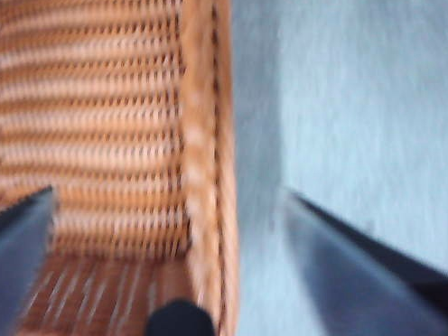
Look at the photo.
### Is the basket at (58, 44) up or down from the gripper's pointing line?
up

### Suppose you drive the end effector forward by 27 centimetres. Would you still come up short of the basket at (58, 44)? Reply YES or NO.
NO

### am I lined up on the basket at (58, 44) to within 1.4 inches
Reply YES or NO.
NO

